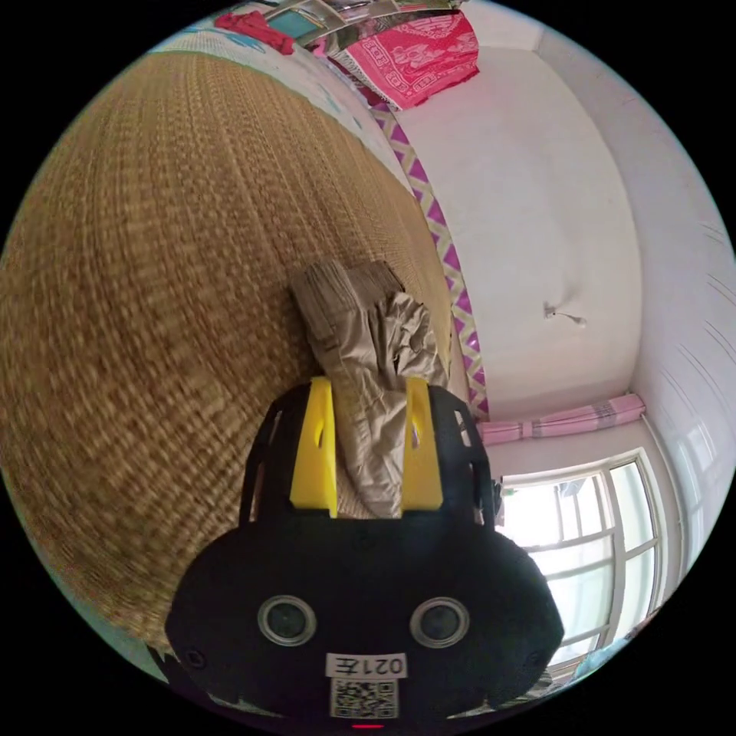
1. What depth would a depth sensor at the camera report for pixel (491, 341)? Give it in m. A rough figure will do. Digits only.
2.37
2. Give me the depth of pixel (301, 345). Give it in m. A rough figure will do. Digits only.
0.23
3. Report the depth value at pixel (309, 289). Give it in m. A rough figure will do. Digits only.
0.21
